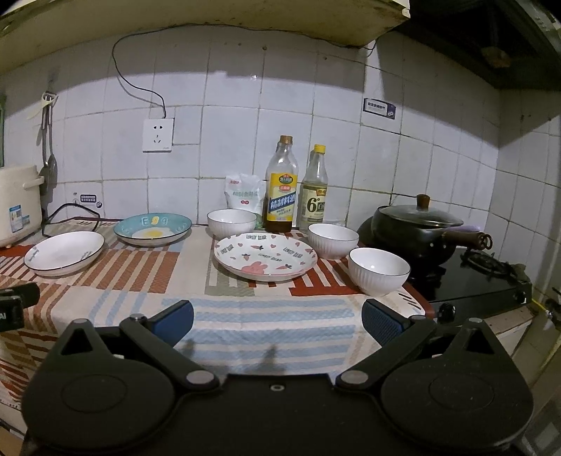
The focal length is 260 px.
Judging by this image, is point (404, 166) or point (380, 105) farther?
point (404, 166)

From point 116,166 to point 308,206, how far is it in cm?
56.7

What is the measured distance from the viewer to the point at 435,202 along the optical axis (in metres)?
0.841

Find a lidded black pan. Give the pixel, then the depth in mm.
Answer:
(419, 228), 556 mm

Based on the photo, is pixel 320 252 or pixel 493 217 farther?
pixel 493 217

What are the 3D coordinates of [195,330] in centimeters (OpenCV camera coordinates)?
(-10.8, 11.8, 32.7)

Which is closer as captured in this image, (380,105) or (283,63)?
(283,63)

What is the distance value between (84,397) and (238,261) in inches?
18.74

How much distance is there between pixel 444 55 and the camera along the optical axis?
0.630 meters

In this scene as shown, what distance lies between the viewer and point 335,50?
0.604m

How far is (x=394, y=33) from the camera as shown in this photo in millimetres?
591

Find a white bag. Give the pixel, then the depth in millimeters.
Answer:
(243, 194), 704 millimeters

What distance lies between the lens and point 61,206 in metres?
0.628

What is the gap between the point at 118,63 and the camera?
0.512m

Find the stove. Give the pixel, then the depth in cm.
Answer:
[476,293], 55.7 cm

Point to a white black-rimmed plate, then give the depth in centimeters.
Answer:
(63, 253), 45.0 centimeters

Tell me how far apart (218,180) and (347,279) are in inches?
17.22

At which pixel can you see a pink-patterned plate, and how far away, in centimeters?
(265,256), 54.6 centimeters

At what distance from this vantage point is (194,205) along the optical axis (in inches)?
28.28

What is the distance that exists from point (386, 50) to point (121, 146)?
867 millimetres

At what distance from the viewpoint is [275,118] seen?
663 millimetres

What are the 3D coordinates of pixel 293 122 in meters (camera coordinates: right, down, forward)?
(0.048, -0.336, 0.674)

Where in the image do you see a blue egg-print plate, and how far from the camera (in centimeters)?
[153,228], 63.6 centimeters
